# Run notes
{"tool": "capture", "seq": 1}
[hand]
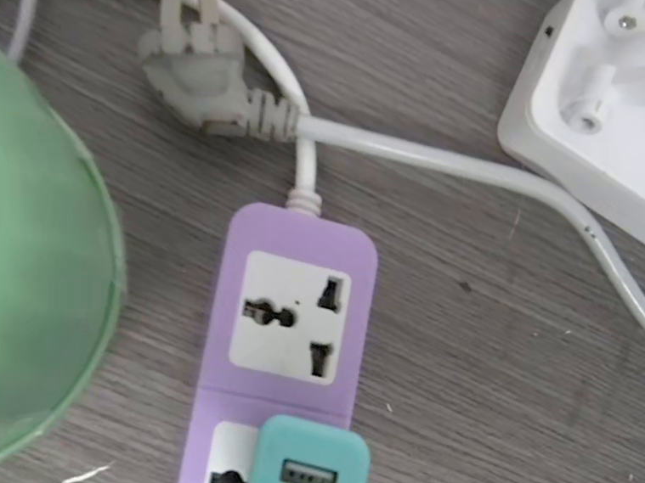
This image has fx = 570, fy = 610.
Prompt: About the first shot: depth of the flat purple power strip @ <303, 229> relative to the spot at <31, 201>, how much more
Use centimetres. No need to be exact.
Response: 9

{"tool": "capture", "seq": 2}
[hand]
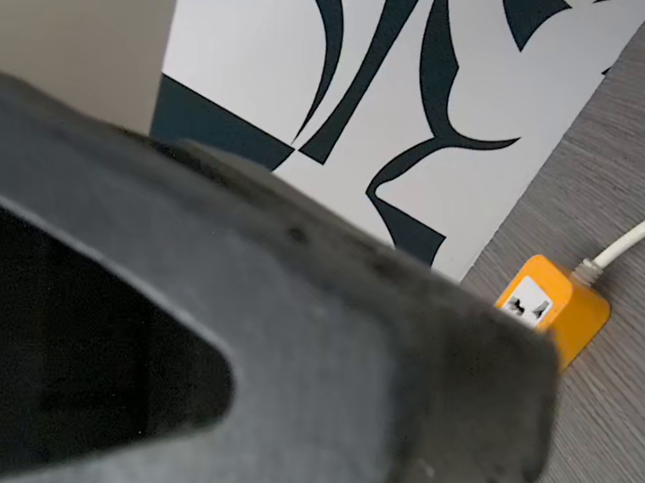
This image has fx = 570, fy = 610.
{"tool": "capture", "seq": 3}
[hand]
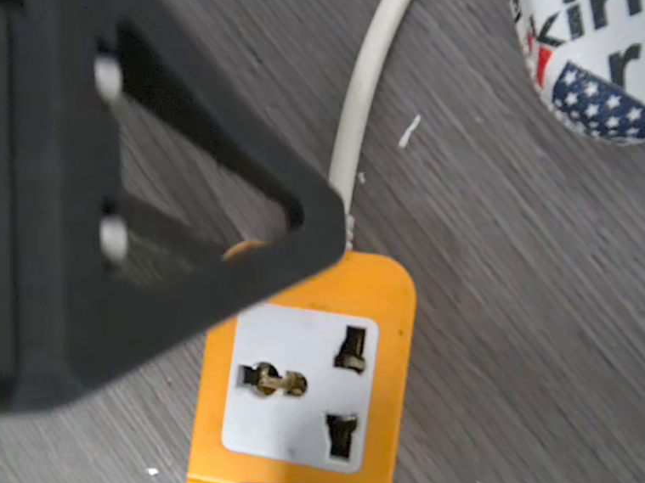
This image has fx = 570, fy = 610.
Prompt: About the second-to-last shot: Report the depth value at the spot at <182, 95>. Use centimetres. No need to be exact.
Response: 44

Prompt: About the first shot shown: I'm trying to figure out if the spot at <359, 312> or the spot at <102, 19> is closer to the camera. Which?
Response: spot at <359, 312>

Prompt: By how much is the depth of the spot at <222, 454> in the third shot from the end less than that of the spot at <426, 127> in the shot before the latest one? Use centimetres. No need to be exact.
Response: 33

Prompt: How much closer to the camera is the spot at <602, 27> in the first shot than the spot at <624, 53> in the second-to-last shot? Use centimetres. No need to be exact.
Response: 20

